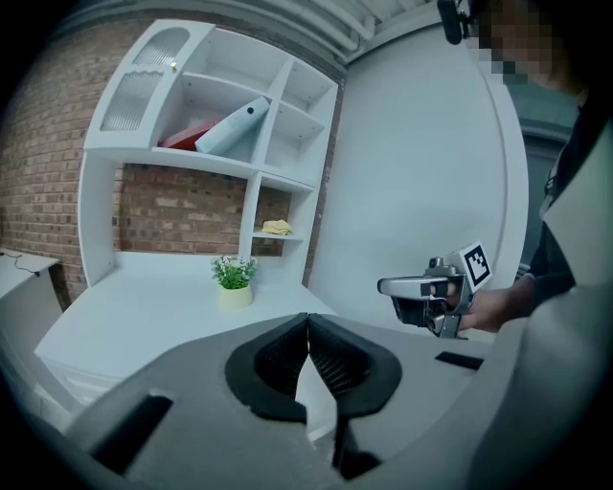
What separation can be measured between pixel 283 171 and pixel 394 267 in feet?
2.32

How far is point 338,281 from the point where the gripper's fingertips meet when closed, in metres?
0.93

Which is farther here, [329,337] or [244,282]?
[244,282]

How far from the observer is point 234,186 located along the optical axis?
0.74 metres

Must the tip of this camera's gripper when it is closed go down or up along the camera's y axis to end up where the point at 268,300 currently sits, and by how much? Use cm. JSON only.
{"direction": "down", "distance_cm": 19.0}

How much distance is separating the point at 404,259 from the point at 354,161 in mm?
717

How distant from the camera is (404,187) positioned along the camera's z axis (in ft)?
2.09

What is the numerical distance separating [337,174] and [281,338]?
114.2 cm

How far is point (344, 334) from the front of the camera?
69mm

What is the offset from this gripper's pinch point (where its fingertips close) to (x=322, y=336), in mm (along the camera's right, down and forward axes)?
(2, 6, -29)

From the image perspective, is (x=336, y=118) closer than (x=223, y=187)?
No

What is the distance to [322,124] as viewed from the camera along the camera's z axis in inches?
23.91

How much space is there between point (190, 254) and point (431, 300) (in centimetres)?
99.4

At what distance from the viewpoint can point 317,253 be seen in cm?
118.3

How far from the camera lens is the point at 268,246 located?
95.3 cm

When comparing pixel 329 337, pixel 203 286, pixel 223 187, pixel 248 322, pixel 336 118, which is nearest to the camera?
pixel 329 337

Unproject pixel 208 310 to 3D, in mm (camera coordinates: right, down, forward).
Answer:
(-339, 236, 418)

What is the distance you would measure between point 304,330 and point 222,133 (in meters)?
0.62

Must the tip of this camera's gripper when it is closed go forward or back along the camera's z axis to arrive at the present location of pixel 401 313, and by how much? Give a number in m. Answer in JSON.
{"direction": "forward", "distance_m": 0.108}

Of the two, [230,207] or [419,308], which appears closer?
[419,308]

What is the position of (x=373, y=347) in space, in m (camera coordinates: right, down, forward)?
(0.030, 0.047, 0.053)

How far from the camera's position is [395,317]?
25.31 inches

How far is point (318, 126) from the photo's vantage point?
625 mm

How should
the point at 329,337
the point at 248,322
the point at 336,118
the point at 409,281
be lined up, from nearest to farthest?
the point at 329,337, the point at 409,281, the point at 248,322, the point at 336,118

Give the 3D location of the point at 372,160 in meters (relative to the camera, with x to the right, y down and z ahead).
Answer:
(0.410, -0.516, 0.788)

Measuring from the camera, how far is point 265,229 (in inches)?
25.67

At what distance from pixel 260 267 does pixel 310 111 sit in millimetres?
1042
